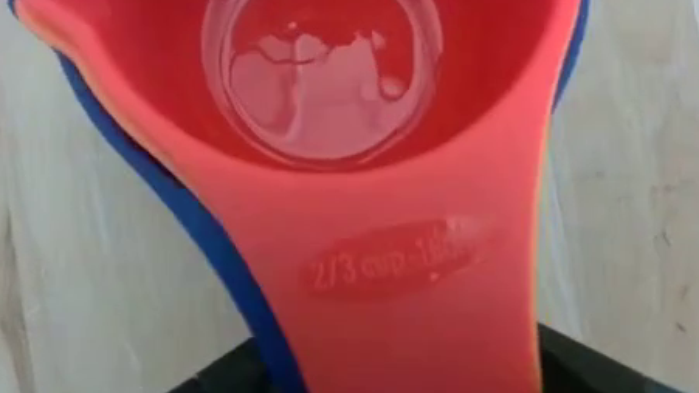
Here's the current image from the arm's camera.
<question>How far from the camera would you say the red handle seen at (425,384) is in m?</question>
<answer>0.071</answer>
